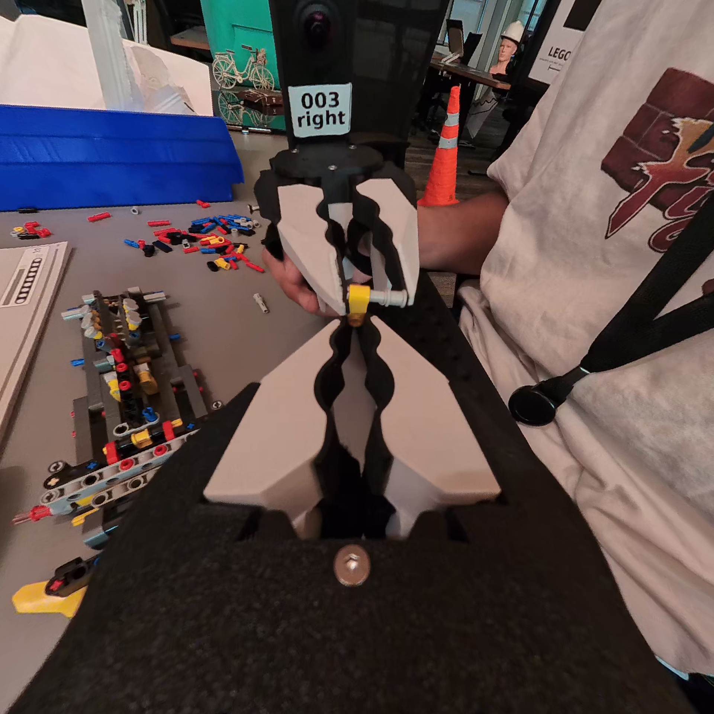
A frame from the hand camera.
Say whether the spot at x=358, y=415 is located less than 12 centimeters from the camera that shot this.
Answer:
No.
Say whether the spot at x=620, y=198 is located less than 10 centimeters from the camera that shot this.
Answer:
No.
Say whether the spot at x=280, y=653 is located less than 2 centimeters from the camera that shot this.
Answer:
No.
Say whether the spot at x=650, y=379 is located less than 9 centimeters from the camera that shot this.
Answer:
No.
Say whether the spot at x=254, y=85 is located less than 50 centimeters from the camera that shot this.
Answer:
No.
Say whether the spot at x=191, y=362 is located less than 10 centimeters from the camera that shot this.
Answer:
No.
